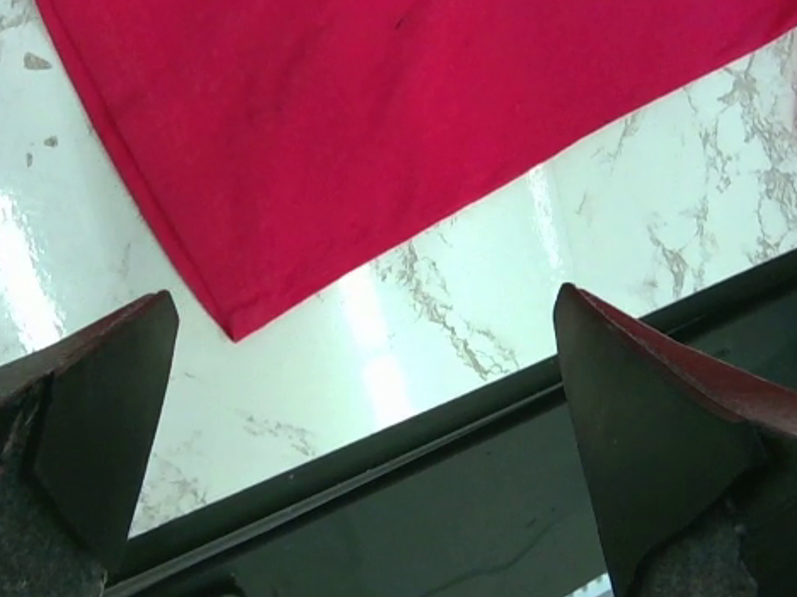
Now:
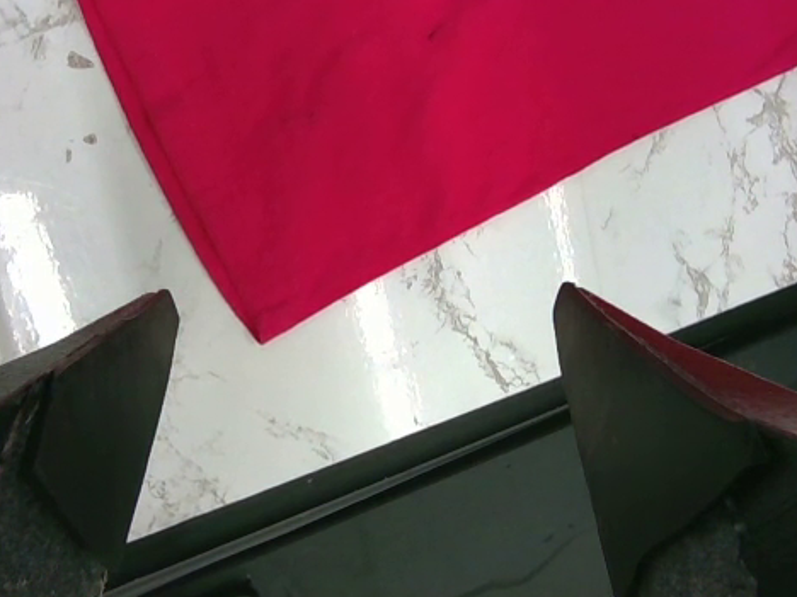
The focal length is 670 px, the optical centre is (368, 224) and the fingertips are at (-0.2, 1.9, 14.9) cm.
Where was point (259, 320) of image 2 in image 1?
[232, 318]
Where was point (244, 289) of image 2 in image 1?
[216, 288]
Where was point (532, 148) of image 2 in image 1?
[503, 136]
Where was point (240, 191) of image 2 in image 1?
[208, 189]
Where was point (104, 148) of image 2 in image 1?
[66, 151]
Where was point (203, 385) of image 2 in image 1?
[179, 386]
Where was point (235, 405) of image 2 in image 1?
[212, 405]
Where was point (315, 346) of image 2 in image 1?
[289, 341]
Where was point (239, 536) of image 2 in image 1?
[223, 534]
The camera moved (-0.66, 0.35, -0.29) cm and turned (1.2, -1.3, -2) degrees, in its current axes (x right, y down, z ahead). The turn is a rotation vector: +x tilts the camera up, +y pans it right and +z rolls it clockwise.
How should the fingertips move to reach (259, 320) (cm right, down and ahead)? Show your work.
In image 1: (232, 318)
Lens distortion: small
Corrected for the turn = (232, 318) rotated by (-1.2, 1.3, 2) degrees = (244, 327)
Parallax in x = 244 − 259 = -15 px
Pixels from centre = 244 − 368 = -124 px
Depth = (focal length × move right − pixels from centre × move ahead) ÷ parallax = (670 × (-0.66) − (-124) × (-0.29)) ÷ (-15) = (-442.2 − 35.96) ÷ (-15) = -478.16 ÷ (-15) = 31.9 cm
Right of the camera = (x − centre x) × depth ÷ focal length = (259 − 368) × 31.9 ÷ 670 = -5.2 cm
Down from the camera = (y − centre y) × depth ÷ focal length = (320 − 224) × 31.9 ÷ 670 = 4.6 cm
Offset = (right, down, depth) − fingertips = (-5.2, 4.6, 31.9) − (-0.2, 1.9, 14.9) = (-5.0, 2.7, 17.0) cm
Between the fingers? no
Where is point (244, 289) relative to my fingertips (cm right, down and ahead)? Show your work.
In image 1: (216, 288)
Lens distortion: small
Corrected for the turn = (216, 288) rotated by (-1.2, 1.3, 2) degrees = (229, 297)
Parallax in x = 229 − 244 = -15 px
Pixels from centre = 229 − 368 = -139 px
Depth = (focal length × move right − pixels from centre × move ahead) ÷ parallax = (670 × (-0.66) − (-139) × (-0.29)) ÷ (-15) = (-442.2 − 40.31) ÷ (-15) = -482.51 ÷ (-15) = 32.2 cm
Right of the camera = (x − centre x) × depth ÷ focal length = (244 − 368) × 32.2 ÷ 670 = -6.0 cm
Down from the camera = (y − centre y) × depth ÷ focal length = (289 − 224) × 32.2 ÷ 670 = 3.1 cm
Offset = (right, down, depth) − fingertips = (-6.0, 3.1, 32.2) − (-0.2, 1.9, 14.9) = (-5.8, 1.2, 17.3) cm
Between the fingers? no
